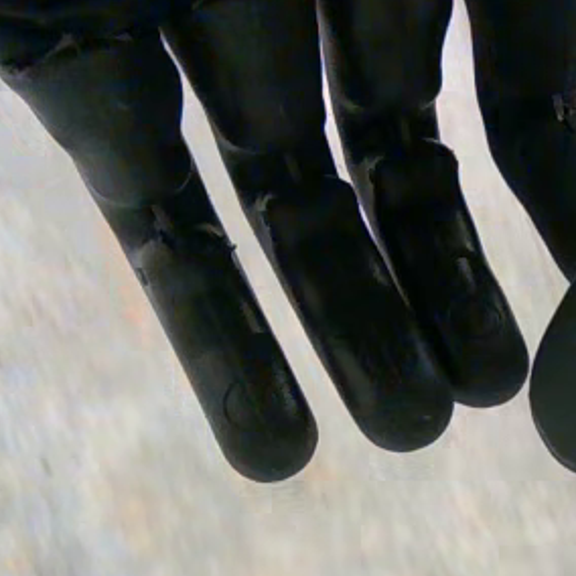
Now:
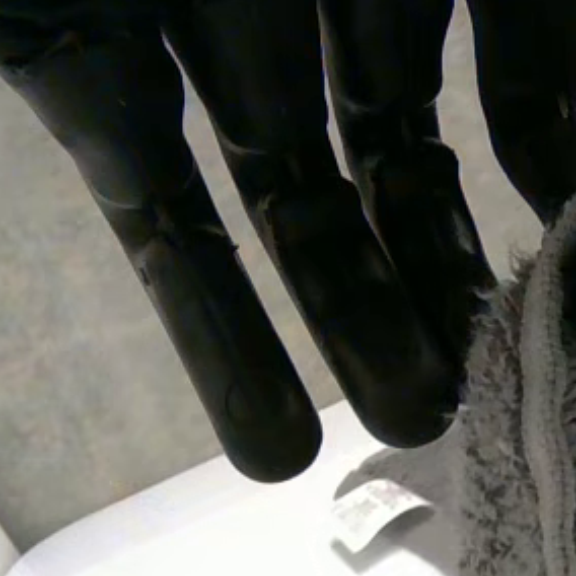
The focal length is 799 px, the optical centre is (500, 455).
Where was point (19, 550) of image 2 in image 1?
out of view
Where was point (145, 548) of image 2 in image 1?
out of view
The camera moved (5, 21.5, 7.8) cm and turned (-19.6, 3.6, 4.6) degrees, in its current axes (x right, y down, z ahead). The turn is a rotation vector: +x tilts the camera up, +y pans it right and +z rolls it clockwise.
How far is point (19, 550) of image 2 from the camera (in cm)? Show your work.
Match in image 1: out of view, so can't triangulate
Depth by eye ≈ 63.8 cm
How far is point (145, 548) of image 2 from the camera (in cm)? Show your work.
Match in image 1: out of view, so can't triangulate
Depth by eye ≈ 50.5 cm
